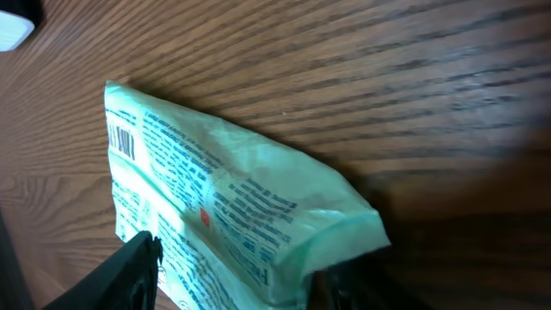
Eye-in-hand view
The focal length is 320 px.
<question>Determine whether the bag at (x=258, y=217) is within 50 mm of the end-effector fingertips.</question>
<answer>Yes.</answer>
